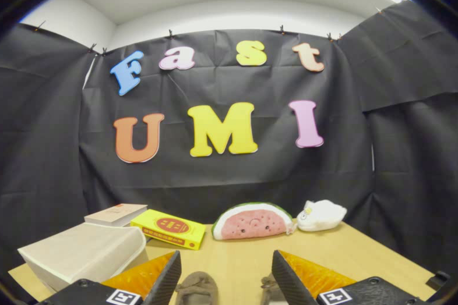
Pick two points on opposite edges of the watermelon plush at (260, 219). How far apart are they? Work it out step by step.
Actual size ≈ 27.8 cm
Edge pixels: (214, 224), (290, 217)
Size in the image = √((290 - 214)² + (224 - 217)²) = 76 px
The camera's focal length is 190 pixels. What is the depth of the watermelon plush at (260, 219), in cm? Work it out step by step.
Depth = focal length × actual size / size in the image = 190 × 27.8 / 76 = 69.5 cm
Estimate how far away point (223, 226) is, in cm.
63.6
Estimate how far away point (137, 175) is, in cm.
96.7
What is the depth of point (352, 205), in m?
0.94
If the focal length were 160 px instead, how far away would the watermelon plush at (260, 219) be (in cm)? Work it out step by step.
Depth = focal length × actual size / size in the image = 160 × 27.8 / 76 = 58.5 cm
